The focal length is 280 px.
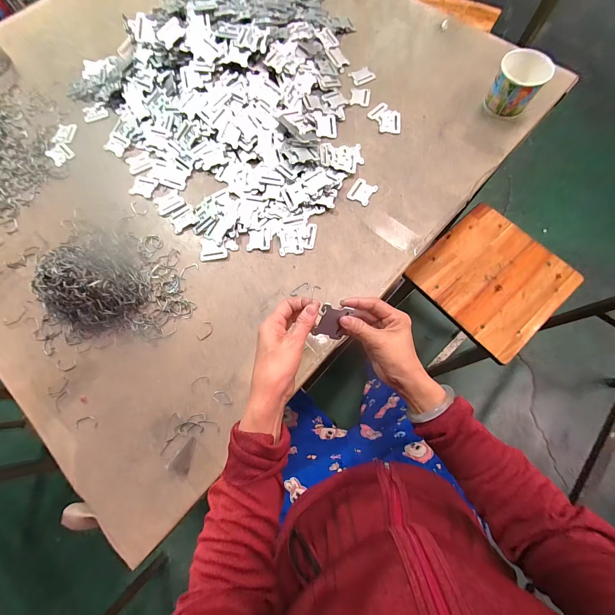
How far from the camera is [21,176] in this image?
585 millimetres

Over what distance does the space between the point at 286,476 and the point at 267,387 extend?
0.910 ft

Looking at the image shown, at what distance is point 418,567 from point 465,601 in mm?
32

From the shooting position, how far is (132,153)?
23.26 inches

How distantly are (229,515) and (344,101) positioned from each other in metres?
0.743

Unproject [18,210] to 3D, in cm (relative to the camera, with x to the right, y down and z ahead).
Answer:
(-57.8, -19.4, 56.0)

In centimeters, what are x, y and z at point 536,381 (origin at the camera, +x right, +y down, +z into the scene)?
(96.1, 31.1, 117.4)

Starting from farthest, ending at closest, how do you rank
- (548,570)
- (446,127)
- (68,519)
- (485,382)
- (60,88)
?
(485,382)
(60,88)
(446,127)
(68,519)
(548,570)

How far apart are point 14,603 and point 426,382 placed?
5.529ft

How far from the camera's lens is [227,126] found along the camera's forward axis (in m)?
0.562

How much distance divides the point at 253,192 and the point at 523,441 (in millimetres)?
1352

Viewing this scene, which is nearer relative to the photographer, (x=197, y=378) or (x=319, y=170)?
(x=197, y=378)

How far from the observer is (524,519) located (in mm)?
286

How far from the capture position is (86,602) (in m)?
1.048

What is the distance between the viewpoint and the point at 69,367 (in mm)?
465

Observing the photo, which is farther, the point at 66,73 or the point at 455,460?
the point at 66,73

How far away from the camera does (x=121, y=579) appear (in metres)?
1.143

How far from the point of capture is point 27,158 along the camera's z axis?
59.6 centimetres

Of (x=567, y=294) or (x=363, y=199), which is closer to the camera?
(x=363, y=199)

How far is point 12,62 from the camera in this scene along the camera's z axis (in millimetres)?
690

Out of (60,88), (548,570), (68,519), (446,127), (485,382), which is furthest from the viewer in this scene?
(485,382)

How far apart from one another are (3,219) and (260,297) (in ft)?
1.779

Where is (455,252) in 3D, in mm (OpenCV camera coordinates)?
(359, -132, 677)
